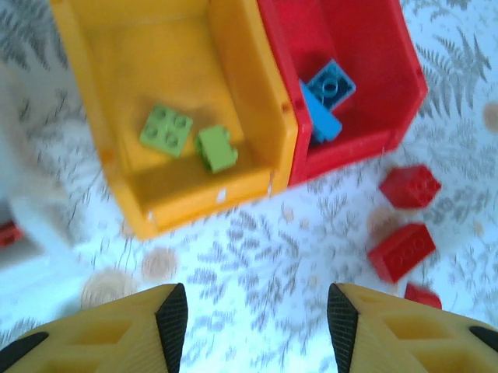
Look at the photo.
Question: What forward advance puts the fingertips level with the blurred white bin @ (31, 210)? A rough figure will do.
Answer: About 6 centimeters

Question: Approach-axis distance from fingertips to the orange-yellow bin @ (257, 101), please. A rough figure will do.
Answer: About 16 centimeters

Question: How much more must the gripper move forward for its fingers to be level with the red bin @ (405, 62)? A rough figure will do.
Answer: About 19 centimeters

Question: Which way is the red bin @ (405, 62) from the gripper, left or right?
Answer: Right

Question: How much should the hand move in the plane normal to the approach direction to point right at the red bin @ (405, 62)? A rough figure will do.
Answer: Right 12 centimeters, up 6 centimeters

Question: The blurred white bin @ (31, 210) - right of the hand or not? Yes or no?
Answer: No

